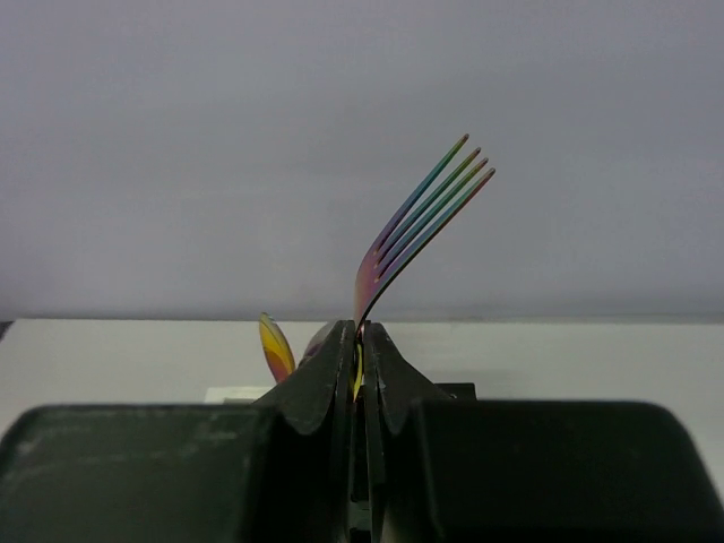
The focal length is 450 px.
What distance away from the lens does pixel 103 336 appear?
581 mm

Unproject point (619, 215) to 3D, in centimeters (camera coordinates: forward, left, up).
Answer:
(41.5, -24.5, 5.1)

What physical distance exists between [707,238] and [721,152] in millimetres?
101

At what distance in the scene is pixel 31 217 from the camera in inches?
18.91

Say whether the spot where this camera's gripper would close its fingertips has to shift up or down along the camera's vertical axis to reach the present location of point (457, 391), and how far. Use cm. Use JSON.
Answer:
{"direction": "down", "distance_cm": 7.2}

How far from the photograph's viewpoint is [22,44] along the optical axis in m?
0.339

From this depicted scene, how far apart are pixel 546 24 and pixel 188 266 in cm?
42.7

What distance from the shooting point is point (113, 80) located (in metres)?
0.356

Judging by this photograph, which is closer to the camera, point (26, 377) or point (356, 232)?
point (356, 232)

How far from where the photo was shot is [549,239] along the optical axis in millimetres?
445

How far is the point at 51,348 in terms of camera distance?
0.578 m

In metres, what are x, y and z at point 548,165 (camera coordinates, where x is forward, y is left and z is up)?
(0.382, -0.164, 0.090)

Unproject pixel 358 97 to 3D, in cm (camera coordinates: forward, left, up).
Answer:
(35.2, 0.0, 13.6)

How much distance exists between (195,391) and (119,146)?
0.908 ft

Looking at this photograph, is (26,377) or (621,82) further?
(26,377)

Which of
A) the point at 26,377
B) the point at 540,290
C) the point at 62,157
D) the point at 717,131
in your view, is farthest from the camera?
the point at 26,377

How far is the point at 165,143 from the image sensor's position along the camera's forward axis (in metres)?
0.397

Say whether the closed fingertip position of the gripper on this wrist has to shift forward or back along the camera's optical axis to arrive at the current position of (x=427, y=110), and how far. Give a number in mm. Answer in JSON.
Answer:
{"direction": "forward", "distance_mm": 206}

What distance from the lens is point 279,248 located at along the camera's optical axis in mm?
487

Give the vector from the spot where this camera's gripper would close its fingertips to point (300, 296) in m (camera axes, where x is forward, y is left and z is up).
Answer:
(0.398, 0.071, -0.013)

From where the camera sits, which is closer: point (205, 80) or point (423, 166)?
point (205, 80)

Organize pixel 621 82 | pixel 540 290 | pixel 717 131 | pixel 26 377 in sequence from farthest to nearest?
pixel 26 377, pixel 540 290, pixel 717 131, pixel 621 82

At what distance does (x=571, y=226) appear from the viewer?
1.413 ft

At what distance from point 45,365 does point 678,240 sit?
73.8 cm

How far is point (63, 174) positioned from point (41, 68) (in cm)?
11.1

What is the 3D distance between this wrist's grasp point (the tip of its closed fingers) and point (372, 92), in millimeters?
255

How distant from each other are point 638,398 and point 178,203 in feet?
1.658
